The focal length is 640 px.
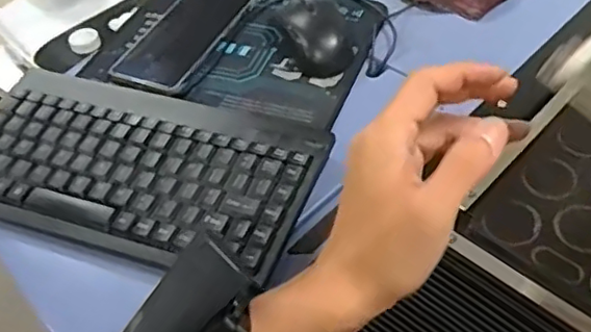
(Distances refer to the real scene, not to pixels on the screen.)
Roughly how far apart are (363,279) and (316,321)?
0.033 meters

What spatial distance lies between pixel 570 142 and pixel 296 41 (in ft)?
0.873

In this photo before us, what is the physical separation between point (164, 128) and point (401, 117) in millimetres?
259

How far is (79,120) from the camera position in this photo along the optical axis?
544mm

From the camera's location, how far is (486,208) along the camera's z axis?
0.471 metres

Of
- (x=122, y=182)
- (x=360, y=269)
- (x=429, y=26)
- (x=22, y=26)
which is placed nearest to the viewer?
(x=360, y=269)

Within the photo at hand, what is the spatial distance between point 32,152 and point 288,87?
221mm

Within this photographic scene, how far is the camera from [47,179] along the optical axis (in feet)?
1.668

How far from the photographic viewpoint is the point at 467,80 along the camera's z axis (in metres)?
0.325

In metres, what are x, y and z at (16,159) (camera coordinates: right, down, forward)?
(-0.220, -0.005, 0.526)

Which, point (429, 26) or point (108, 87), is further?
point (429, 26)

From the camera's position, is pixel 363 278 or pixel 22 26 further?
pixel 22 26

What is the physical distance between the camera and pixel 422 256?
304 millimetres

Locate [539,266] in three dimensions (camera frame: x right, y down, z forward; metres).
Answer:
(0.172, 0.071, 0.436)

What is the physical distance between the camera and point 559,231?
1.471 ft

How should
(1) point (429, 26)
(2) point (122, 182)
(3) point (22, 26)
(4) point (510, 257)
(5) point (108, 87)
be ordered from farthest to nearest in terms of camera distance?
1. (3) point (22, 26)
2. (1) point (429, 26)
3. (5) point (108, 87)
4. (2) point (122, 182)
5. (4) point (510, 257)

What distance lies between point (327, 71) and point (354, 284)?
1.035 ft

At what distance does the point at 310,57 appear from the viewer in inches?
23.32

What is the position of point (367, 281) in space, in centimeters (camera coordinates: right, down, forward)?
(3.6, 5.7, 31.4)

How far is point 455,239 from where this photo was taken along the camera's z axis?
459 millimetres

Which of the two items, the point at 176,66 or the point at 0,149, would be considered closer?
the point at 0,149

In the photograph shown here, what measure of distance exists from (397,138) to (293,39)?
1.059ft

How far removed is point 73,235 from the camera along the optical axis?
1.549ft
